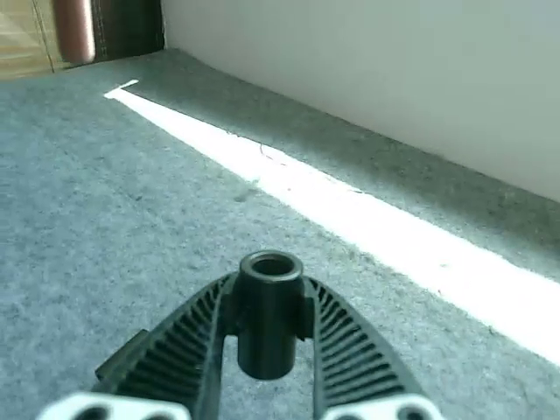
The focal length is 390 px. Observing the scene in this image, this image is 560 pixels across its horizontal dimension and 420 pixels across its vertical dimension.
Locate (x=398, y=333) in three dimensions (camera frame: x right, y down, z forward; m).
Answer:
(0.073, 0.083, 0.267)

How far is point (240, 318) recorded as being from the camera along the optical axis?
11.7cm

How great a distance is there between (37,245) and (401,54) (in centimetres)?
40.9

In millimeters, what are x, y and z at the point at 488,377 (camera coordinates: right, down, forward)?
(123, 104, 245)

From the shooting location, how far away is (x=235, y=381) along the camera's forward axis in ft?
0.766

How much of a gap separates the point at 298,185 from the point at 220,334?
0.303 meters

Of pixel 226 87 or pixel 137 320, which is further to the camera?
pixel 226 87

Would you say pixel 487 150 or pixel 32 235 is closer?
pixel 32 235

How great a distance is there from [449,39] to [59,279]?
42.2 cm

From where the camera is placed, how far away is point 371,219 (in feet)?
1.195

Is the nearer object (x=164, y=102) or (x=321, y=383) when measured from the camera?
(x=321, y=383)

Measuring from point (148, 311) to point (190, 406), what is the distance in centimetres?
20.9

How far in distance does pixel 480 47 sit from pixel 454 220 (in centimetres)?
17.9

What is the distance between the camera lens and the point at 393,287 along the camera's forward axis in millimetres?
300

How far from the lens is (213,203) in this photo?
366mm

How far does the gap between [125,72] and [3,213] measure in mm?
347

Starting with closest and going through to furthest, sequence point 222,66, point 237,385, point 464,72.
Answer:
1. point 237,385
2. point 464,72
3. point 222,66

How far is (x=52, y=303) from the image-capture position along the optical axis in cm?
26.9

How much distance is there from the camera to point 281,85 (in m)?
0.580

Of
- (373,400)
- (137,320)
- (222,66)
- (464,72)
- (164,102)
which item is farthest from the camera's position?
(222,66)

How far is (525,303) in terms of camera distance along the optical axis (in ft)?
0.970

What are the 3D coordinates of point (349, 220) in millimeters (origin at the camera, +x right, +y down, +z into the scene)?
(54, 9, 361)

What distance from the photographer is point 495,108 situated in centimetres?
41.1
